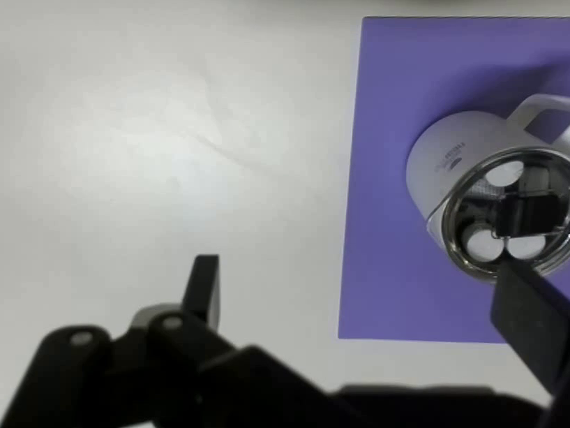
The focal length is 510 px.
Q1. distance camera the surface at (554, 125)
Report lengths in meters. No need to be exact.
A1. roughly 0.38 m

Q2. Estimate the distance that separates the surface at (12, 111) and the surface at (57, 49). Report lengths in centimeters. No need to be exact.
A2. roughly 6 cm

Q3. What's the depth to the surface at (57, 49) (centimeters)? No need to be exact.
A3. roughly 36 cm

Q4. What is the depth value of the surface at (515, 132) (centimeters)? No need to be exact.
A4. roughly 31 cm

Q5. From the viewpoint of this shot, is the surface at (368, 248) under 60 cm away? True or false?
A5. true

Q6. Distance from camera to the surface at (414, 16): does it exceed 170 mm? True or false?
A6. true

